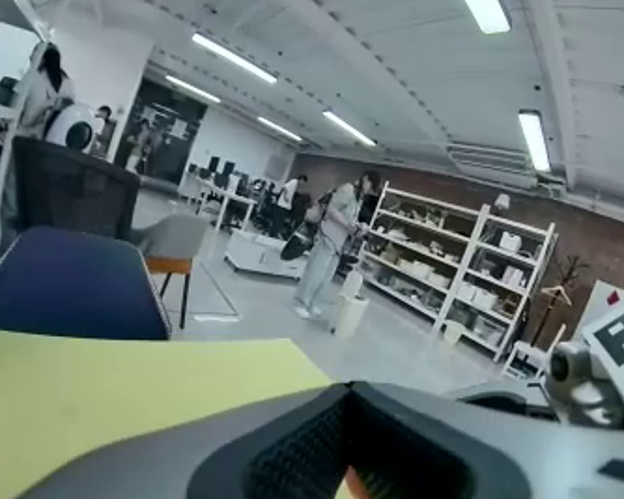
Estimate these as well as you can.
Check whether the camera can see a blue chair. yes
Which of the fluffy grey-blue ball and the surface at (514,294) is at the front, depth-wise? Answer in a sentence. I can't find the fluffy grey-blue ball in this picture.
